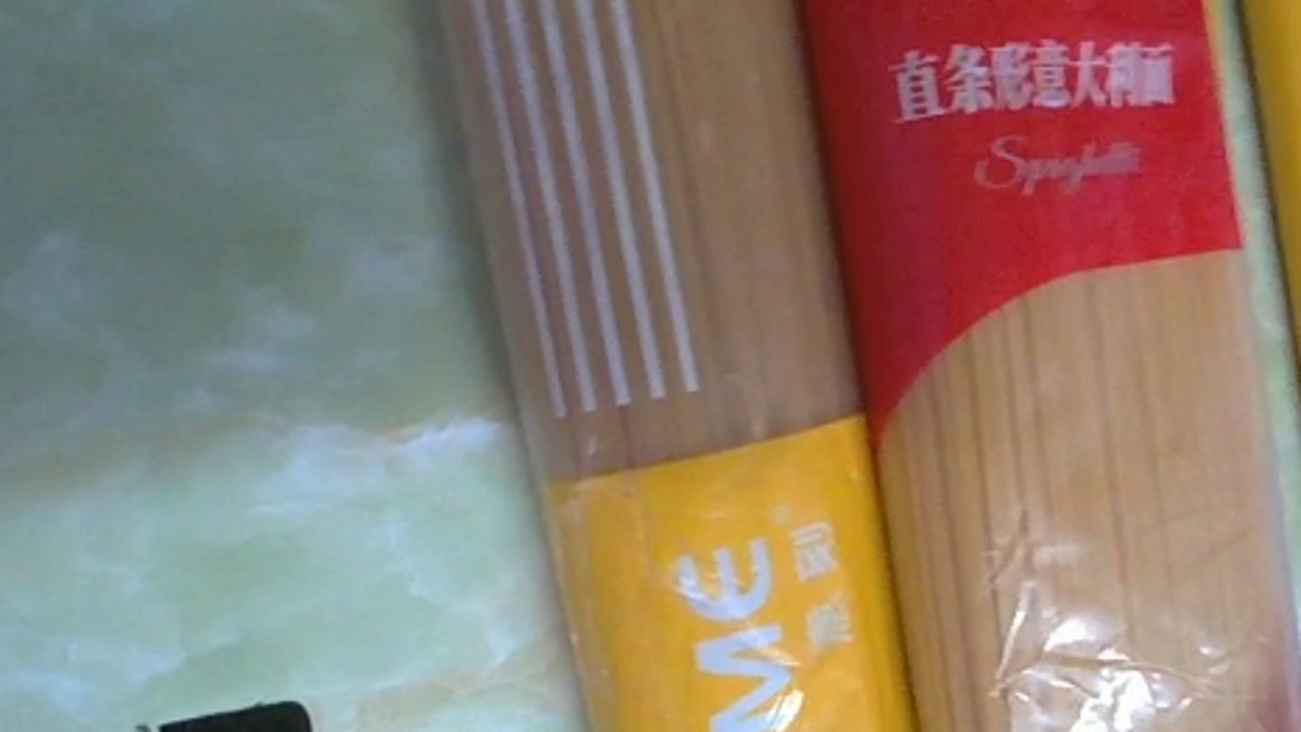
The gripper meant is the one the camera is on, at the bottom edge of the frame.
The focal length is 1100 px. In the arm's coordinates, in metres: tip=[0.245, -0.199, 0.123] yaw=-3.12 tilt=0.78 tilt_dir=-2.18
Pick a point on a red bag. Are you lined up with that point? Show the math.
Red bag: pixel (1079, 414)
Going straight down, the gripper lands at: (491, 600)
Gap right in the image ≈ 0.093 m
Gap up in the image ≈ 0.035 m
Image right, in the arm's axes = (cos(yaw), sin(yaw)) = (cos(-3.12), sin(-3.12)) = (-1.000, -0.022)
Image up, in the arm's axes = (-sin(yaw), cos(yaw)) = (0.022, -1.000)
Move = gap right · image right + gap up · image up = 0.093 · (-1.000, -0.022) + 0.035 · (0.022, -1.000) = (-0.092, -0.037) m
Target = tip + move = (0.245, -0.199) + (-0.092, -0.037) = (0.153, -0.236) m
Distance to move = √((-0.092)² + (-0.037)²) = 0.099 m
Lined up (within 0.02 m)? 0.099 ≥ 0.02, so no
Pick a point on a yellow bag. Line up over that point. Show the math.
Yellow bag: pixel (716, 635)
Going straight down, the gripper lands at: (491, 600)
Gap right in the image ≈ 0.030 m
Gap up in the image ≈ -0.004 m
Image right, in the arm's axes = (cos(yaw), sin(yaw)) = (cos(-3.12), sin(-3.12)) = (-1.000, -0.022)
Image up, in the arm's axes = (-sin(yaw), cos(yaw)) = (0.022, -1.000)
Move = gap right · image right + gap up · image up = 0.030 · (-1.000, -0.022) + (-0.004) · (0.022, -1.000) = (-0.030, 0.003) m
Target = tip + move = (0.245, -0.199) + (-0.030, 0.003) = (0.215, -0.196) m
Distance to move = √((-0.030)² + 0.003²) = 0.030 m
Lined up already (within 0.02 m)? 0.030 ≥ 0.02, so no
